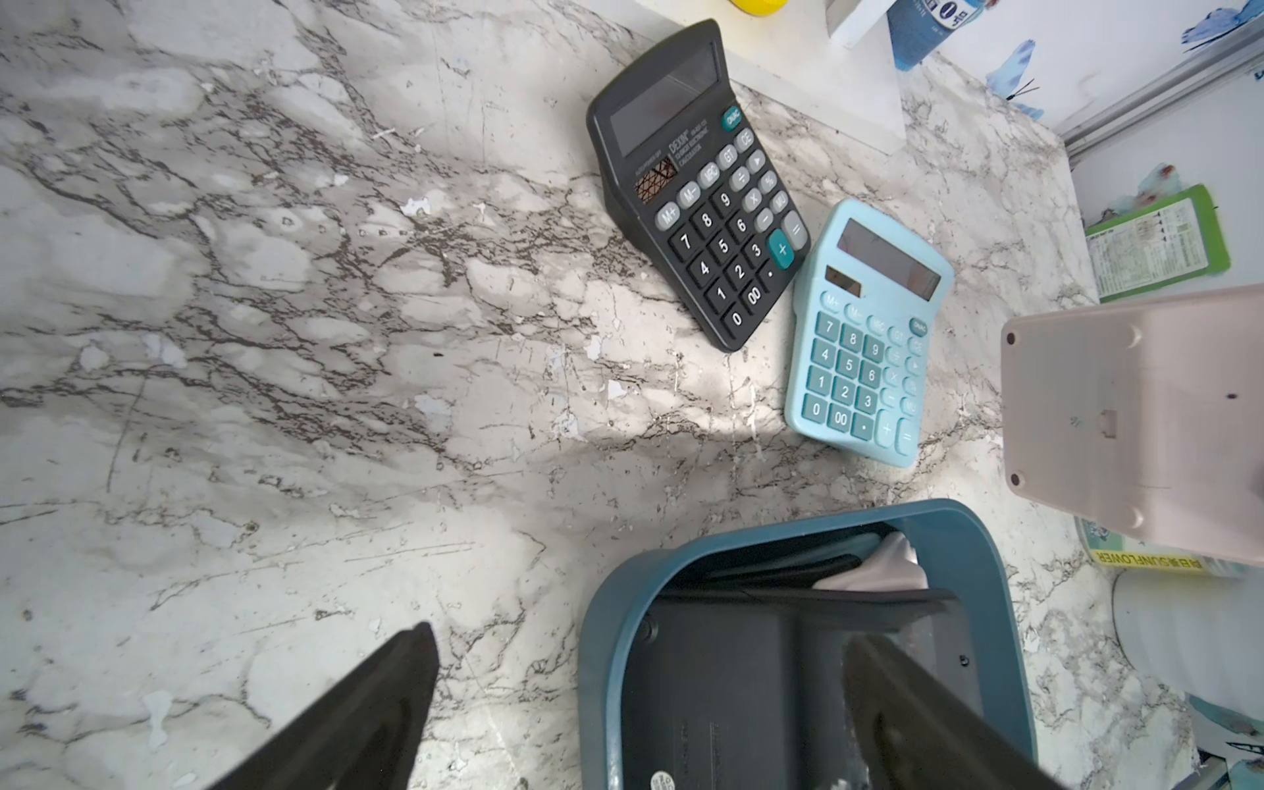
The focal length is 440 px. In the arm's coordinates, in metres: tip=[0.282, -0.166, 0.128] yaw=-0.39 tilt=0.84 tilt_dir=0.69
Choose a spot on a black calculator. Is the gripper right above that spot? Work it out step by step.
Black calculator: pixel (700, 204)
Where the gripper would land: (514, 587)
Offset right in the picture ≈ 0.085 m
Offset up in the picture ≈ 0.190 m
Picture right, in the arm's axes = (cos(yaw), sin(yaw)) = (cos(-0.39), sin(-0.39)) = (0.925, -0.380)
Picture up, in the arm's axes = (-sin(yaw), cos(yaw)) = (0.380, 0.925)
Move = offset right × picture right + offset up × picture up = 0.085 × (0.925, -0.380) + 0.190 × (0.380, 0.925) = (0.151, 0.143) m
Target = tip + move = (0.282, -0.166) + (0.151, 0.143) = (0.433, -0.023) m
Length of the move = √(0.151² + 0.143²) = 0.208 m
Lined up (within 0.02 m)? 0.208 ≥ 0.02, so no
